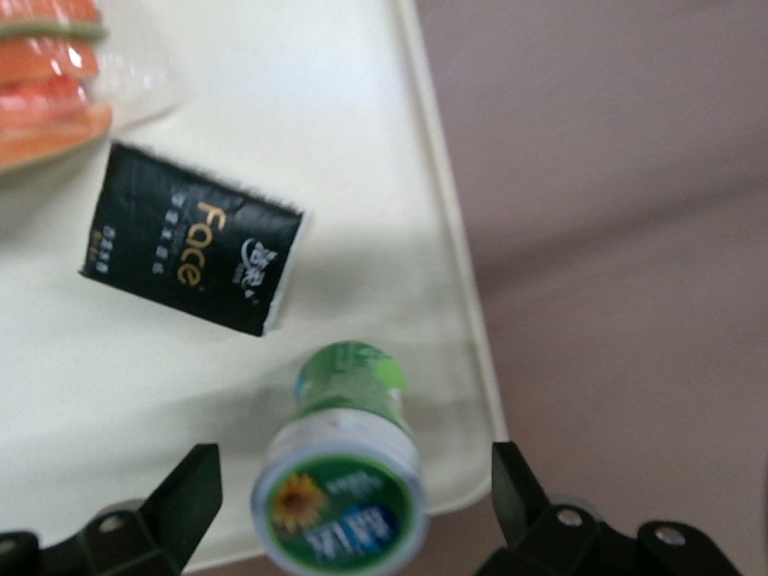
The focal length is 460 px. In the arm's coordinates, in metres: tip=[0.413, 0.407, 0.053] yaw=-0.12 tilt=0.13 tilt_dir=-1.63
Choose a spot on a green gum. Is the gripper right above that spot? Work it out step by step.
Green gum: at (342, 481)
Where the gripper would land: (360, 447)
Offset right in the image ≈ -0.004 m
Offset up in the image ≈ 0.002 m
Image right, in the arm's axes = (cos(yaw), sin(yaw)) = (cos(-0.12), sin(-0.12)) = (0.993, -0.120)
Image up, in the arm's axes = (-sin(yaw), cos(yaw)) = (0.120, 0.993)
Move = offset right × image right + offset up × image up = -0.004 × (0.993, -0.120) + 0.002 × (0.120, 0.993) = (-0.004, 0.002) m
Target = tip + move = (0.413, 0.407) + (-0.004, 0.002) = (0.409, 0.409) m
Length of the move = √((-0.004)² + 0.002²) = 0.004 m
Lined up (within 0.02 m)? 0.004 < 0.02, so yes
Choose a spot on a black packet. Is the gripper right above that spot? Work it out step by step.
Black packet: at (193, 255)
Where the gripper would land: (360, 447)
Offset right in the image ≈ -0.062 m
Offset up in the image ≈ 0.061 m
Image right, in the arm's axes = (cos(yaw), sin(yaw)) = (cos(-0.12), sin(-0.12)) = (0.993, -0.120)
Image up, in the arm's axes = (-sin(yaw), cos(yaw)) = (0.120, 0.993)
Move = offset right × image right + offset up × image up = -0.062 × (0.993, -0.120) + 0.061 × (0.120, 0.993) = (-0.054, 0.068) m
Target = tip + move = (0.413, 0.407) + (-0.054, 0.068) = (0.359, 0.475) m
Length of the move = √((-0.054)² + 0.068²) = 0.087 m
Lined up (within 0.02 m)? 0.087 ≥ 0.02, so no
